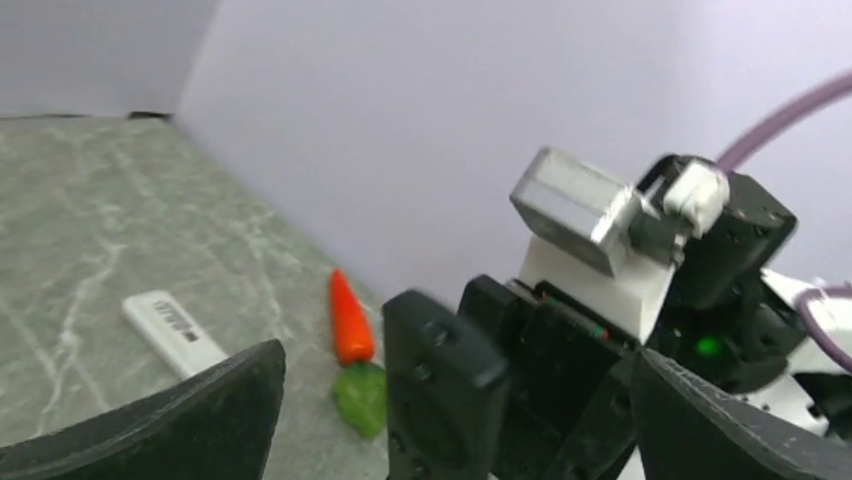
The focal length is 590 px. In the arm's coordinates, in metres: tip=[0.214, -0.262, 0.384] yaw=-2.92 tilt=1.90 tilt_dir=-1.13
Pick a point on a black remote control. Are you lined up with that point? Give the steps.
Black remote control: pixel (441, 421)
Going straight down, the gripper lands at: (457, 359)
Gap right in the picture: about 0.007 m, after correcting for the viewing angle (in raw pixels, the point is left of the landing spot)
Gap up in the picture: about 0.001 m
Picture right, in the arm's axes = (cos(yaw), sin(yaw)) = (cos(-2.92), sin(-2.92)) = (-0.976, -0.220)
Picture up, in the arm's axes = (-sin(yaw), cos(yaw)) = (0.220, -0.976)
Move = gap right * picture right + gap up * picture up = 0.007 * (-0.976, -0.220) + 0.001 * (0.220, -0.976) = (-0.007, -0.003) m
New position = tip + move = (0.214, -0.262) + (-0.007, -0.003) = (0.207, -0.265) m
Length of the move = sqrt((-0.007)^2 + (-0.003)^2) = 0.008 m
Lined up (within 0.02 m)? 0.008 < 0.02, so yes
